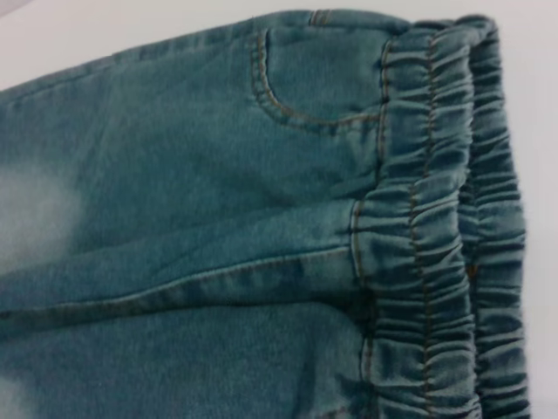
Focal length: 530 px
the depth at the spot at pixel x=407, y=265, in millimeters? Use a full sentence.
Seen from the camera, the spot at pixel x=407, y=265 lies at a depth of 221 millimeters.

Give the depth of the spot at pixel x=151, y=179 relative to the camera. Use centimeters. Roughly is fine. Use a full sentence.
Seen from the camera, the spot at pixel x=151, y=179 lies at a depth of 33 centimeters.

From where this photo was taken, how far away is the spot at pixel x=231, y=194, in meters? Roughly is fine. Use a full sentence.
The spot at pixel x=231, y=194 sits 0.29 meters from the camera.

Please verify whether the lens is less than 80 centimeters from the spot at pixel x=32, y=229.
yep

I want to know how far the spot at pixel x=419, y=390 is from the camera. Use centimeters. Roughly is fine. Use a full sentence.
Looking through the camera, the spot at pixel x=419, y=390 is about 21 centimeters away.

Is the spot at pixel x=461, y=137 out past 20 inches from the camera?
nope

